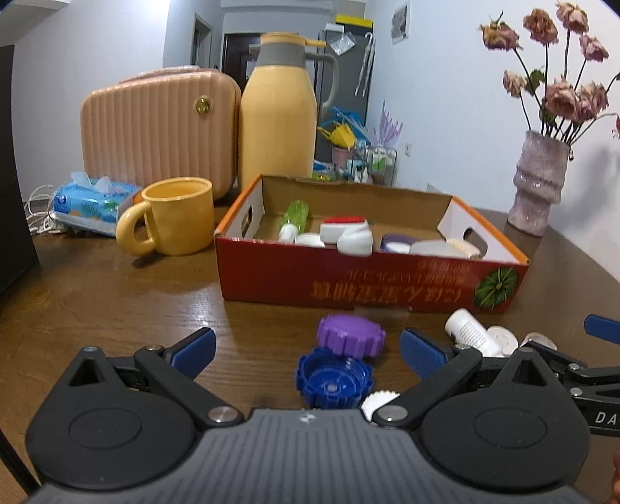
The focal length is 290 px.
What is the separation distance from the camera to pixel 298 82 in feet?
1.364

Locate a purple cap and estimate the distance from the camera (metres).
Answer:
(350, 335), 0.207 metres

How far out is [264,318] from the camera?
0.260 m

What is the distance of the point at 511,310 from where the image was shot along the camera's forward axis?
0.291m

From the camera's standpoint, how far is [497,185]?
93.5 centimetres

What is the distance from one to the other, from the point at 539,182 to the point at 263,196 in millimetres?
591

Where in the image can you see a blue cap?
(333, 378)

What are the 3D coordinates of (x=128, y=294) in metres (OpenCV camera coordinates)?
(-0.193, 0.038, 0.266)

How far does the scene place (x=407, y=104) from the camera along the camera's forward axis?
5.703 ft

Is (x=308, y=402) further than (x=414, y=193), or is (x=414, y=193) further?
(x=414, y=193)

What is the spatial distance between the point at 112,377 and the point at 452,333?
0.842 feet

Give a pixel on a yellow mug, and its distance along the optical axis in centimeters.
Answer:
[174, 215], 31.3 centimeters

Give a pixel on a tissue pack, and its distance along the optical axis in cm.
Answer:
[92,202], 33.3 cm

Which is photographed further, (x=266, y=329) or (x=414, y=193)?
(x=414, y=193)

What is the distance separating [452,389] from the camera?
70 millimetres

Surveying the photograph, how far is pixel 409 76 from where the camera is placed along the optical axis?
165.2 centimetres

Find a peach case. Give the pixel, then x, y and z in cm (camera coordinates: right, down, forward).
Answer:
[159, 128], at (-24.8, -21.5, 39.8)

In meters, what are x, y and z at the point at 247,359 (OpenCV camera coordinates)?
(-0.048, 0.079, 0.216)

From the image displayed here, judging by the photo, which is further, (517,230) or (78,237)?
(517,230)

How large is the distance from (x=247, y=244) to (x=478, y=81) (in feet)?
4.330

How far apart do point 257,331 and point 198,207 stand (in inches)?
6.86

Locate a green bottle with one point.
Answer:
(296, 212)

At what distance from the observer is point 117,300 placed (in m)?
0.256
